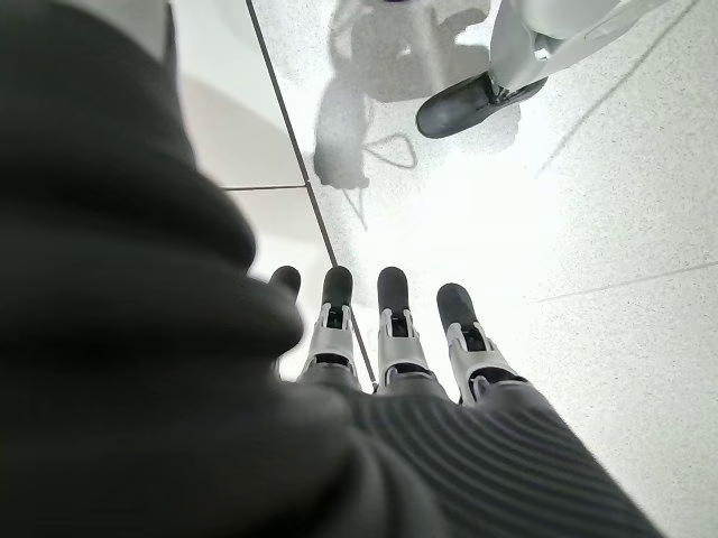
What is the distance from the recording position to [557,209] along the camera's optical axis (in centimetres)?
50.0

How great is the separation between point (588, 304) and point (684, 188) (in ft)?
0.657

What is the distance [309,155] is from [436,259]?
0.279 m

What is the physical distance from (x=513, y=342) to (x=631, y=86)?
0.400 m

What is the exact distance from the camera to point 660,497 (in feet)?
1.809

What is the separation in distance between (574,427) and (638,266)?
0.941ft

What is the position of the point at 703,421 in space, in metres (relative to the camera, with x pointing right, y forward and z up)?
(0.596, 0.511, -0.242)

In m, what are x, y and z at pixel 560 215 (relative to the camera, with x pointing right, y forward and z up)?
(0.344, 0.501, 0.083)

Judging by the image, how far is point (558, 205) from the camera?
0.499 m

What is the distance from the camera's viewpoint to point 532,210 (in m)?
0.509

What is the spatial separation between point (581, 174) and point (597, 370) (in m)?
0.313

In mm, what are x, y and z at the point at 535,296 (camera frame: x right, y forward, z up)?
(328, 535, -41)

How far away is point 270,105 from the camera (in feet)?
1.543

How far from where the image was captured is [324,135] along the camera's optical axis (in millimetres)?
556

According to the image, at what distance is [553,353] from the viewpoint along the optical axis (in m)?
0.548

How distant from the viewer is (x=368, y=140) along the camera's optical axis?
0.542 m

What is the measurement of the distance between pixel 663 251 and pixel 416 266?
348mm

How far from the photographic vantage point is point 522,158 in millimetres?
496
